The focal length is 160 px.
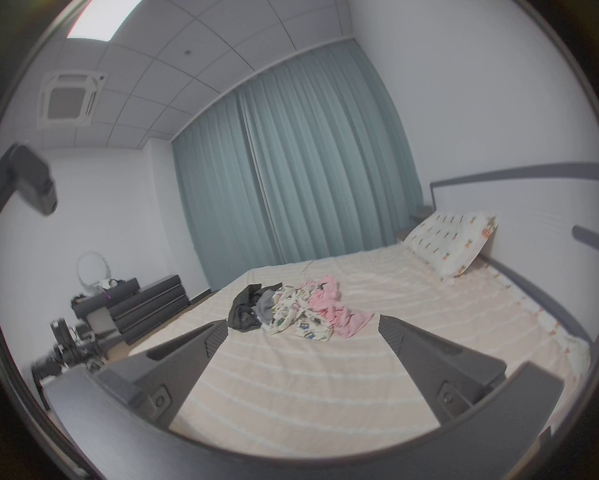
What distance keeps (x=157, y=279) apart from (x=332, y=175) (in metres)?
3.018

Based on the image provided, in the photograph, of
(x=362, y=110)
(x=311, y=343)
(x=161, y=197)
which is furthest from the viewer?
(x=161, y=197)

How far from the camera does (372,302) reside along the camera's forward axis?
25.78 inches

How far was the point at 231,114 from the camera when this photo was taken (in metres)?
1.785

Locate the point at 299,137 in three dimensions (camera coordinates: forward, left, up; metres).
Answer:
(1.611, -0.011, 1.136)

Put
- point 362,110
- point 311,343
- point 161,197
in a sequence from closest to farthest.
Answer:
1. point 311,343
2. point 362,110
3. point 161,197

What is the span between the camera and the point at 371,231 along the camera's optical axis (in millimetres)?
1620

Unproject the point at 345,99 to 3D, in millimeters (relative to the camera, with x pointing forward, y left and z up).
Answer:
(1355, -496, 1505)

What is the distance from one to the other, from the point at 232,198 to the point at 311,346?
2.037 metres

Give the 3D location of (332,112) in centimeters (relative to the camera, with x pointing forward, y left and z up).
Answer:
(143.6, -36.2, 136.0)

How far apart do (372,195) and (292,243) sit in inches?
41.11

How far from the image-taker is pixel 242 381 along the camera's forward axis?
0.406m

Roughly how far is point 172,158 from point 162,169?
0.322 meters

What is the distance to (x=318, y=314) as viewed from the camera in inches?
25.21

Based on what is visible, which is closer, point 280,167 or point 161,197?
point 280,167

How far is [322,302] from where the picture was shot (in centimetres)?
68.5

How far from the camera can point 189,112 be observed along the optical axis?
1.792m

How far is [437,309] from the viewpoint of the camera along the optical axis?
0.461 meters

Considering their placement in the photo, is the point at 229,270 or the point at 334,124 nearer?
the point at 334,124

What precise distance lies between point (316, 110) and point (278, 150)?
62.8 centimetres

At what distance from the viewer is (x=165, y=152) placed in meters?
2.130

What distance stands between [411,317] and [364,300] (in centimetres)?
23.5

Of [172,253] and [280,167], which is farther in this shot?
[172,253]
